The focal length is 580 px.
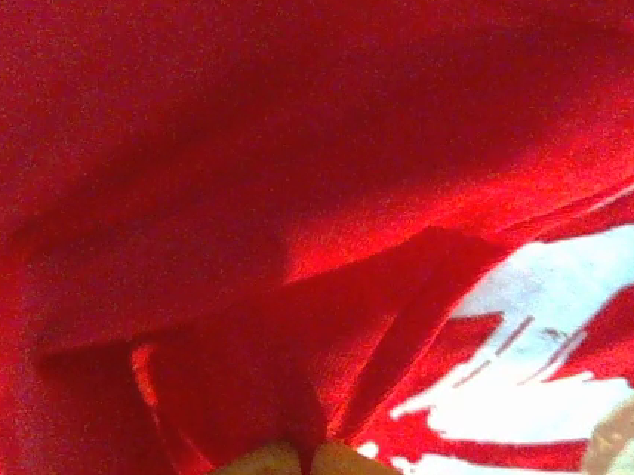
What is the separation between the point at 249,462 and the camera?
3.17 inches

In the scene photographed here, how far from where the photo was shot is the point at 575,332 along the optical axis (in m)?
0.099

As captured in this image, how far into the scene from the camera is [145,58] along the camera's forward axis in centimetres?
9.4

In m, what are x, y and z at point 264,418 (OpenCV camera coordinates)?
(-0.009, 0.031, 0.097)

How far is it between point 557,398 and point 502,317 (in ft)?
0.060

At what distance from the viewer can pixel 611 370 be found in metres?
0.100

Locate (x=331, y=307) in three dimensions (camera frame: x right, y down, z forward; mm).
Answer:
(2, 12, 99)

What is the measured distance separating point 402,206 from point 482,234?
17 millimetres

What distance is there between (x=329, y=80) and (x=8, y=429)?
0.092 metres

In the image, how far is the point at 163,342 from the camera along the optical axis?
10.2 centimetres

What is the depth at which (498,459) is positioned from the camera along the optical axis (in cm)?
10.6

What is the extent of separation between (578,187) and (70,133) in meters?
0.082

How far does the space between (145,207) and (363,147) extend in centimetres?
3.8

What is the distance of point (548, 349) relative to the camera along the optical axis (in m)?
0.100

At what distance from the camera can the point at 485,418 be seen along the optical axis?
105 millimetres

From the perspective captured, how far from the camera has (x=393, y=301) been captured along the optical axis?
100 millimetres

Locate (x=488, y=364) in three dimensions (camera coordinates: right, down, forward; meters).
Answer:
(0.031, 0.023, 0.103)
